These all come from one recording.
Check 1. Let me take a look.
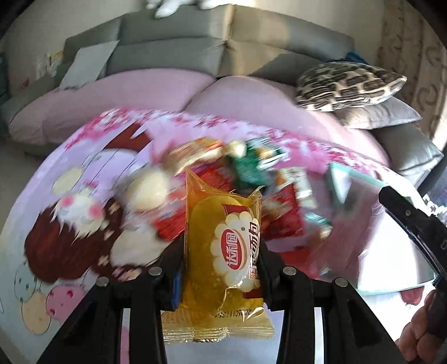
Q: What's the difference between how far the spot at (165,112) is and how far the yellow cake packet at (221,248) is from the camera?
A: Approximately 32.4 cm.
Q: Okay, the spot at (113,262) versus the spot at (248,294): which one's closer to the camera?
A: The spot at (248,294).
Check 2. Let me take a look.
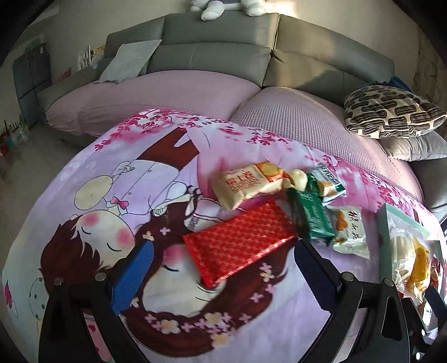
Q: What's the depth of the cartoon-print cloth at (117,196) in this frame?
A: Approximately 19.3 cm.
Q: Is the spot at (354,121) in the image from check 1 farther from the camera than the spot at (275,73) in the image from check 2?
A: No.
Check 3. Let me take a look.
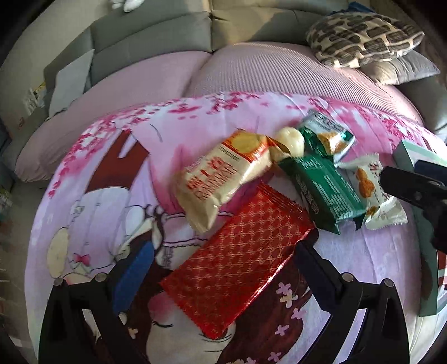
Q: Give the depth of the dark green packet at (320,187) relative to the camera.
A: Approximately 11.3 cm.
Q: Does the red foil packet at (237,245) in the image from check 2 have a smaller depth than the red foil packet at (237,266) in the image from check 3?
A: No.
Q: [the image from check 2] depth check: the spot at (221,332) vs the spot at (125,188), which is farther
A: The spot at (125,188).
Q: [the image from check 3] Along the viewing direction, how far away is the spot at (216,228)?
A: Approximately 13.9 cm.
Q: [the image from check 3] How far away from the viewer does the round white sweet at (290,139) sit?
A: Approximately 13.9 cm.
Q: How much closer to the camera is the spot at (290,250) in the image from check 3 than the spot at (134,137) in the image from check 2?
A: 16.8 cm.
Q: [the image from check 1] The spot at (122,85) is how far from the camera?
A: Approximately 60.0 cm.
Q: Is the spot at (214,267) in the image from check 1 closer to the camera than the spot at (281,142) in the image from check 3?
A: Yes.
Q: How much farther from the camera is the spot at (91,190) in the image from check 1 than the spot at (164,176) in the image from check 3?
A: 4.6 cm.
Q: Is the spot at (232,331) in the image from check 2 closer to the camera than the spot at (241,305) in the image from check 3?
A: No.
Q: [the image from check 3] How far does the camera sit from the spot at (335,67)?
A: Approximately 27.6 cm.
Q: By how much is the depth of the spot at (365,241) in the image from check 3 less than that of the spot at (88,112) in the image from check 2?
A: 43.0 cm.
